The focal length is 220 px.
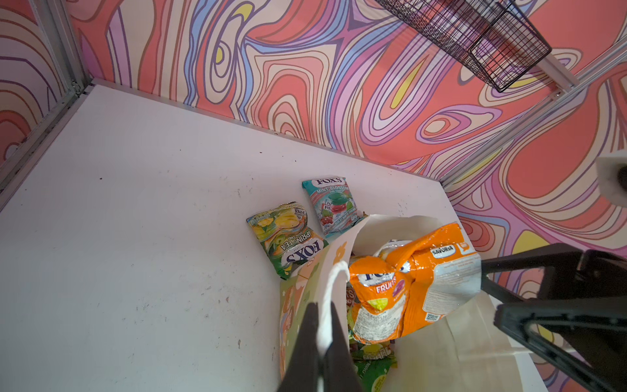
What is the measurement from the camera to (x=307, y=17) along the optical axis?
1.539 feet

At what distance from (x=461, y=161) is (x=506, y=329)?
0.914 metres

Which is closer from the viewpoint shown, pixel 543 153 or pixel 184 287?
pixel 184 287

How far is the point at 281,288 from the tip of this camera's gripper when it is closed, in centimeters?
33.2

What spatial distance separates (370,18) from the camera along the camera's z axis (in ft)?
1.595

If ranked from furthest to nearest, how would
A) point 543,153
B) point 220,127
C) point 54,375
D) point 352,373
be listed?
1. point 543,153
2. point 220,127
3. point 54,375
4. point 352,373

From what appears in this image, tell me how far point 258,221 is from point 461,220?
845 millimetres

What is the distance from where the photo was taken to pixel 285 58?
52.4 centimetres

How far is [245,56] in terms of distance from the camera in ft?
1.662

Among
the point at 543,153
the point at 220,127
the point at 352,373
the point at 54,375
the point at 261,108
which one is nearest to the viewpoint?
the point at 352,373

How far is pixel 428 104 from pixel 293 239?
1.893 feet

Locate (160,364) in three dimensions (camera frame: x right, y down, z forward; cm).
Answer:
(-20.5, 21.2, 28.8)

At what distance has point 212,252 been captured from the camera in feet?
1.280

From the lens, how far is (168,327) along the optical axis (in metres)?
0.311

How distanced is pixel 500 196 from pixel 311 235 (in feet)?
2.467

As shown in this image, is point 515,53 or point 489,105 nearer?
point 515,53

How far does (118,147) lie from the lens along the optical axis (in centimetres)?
41.5

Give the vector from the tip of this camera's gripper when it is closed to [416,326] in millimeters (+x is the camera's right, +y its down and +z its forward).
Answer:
(91, 61, 102)

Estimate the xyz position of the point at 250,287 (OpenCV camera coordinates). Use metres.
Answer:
(-0.114, 0.156, 0.386)

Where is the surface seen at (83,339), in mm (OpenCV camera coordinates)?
(-288, 170, 271)

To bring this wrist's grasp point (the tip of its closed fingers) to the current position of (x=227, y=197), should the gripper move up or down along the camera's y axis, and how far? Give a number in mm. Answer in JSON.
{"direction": "up", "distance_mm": 41}

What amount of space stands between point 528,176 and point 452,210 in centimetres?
24.4

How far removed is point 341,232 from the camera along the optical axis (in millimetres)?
524

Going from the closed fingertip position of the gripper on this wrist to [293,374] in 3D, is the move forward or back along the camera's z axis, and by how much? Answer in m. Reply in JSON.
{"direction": "back", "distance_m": 0.034}

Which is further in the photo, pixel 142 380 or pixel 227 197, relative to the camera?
pixel 227 197

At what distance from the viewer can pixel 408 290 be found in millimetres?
180

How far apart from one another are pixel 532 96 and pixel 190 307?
41.20 inches
